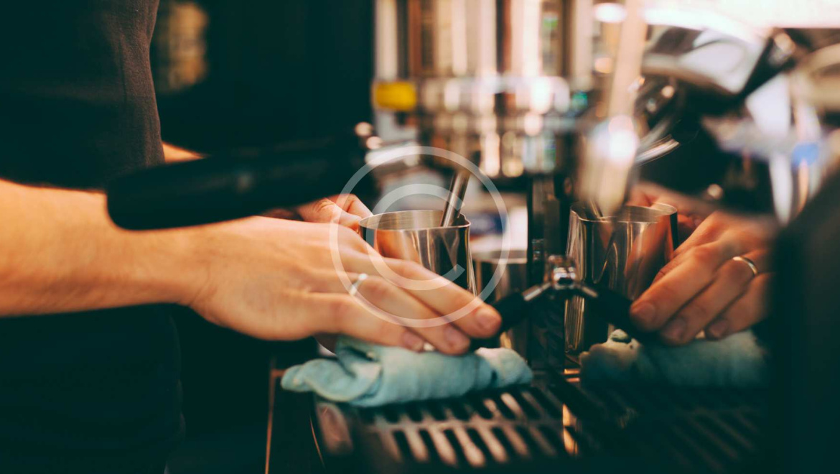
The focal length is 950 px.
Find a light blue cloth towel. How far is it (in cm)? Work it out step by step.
Pixel: (404, 372)
Endpoints: (283, 378), (530, 370)
Size in pixels = sqrt((530 - 283)**2 + (378 - 370)**2) = 247 px
Real size ~ 14.3 cm
Distance = focal length * real size / size in pixels = 950 * 14.3 / 247 = 55.0 cm
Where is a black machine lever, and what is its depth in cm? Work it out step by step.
Pixel: (232, 184)
Endpoints: (108, 207), (363, 159)
Size in pixels = sqrt((363 - 108)**2 + (207 - 159)**2) = 259 px
Real size ~ 12.6 cm
Distance = focal length * real size / size in pixels = 950 * 12.6 / 259 = 46.2 cm
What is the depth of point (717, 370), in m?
0.550
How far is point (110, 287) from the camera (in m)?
0.583
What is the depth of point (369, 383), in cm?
54.0
